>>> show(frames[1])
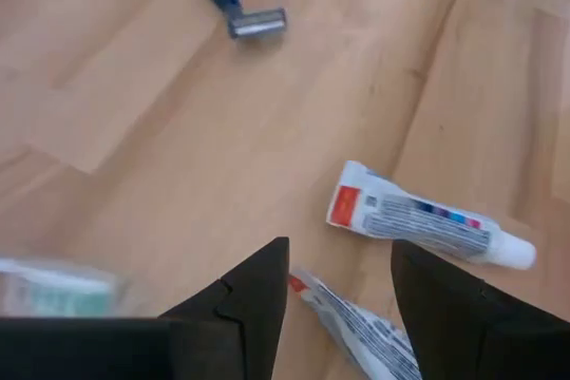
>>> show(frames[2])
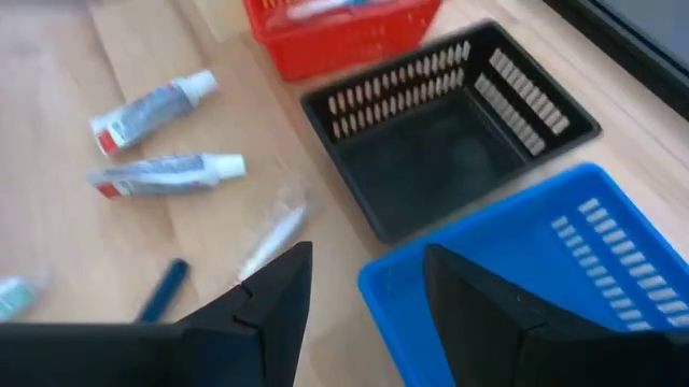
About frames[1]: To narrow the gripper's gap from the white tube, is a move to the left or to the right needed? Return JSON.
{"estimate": "right"}
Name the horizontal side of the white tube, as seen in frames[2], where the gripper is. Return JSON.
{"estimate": "right"}
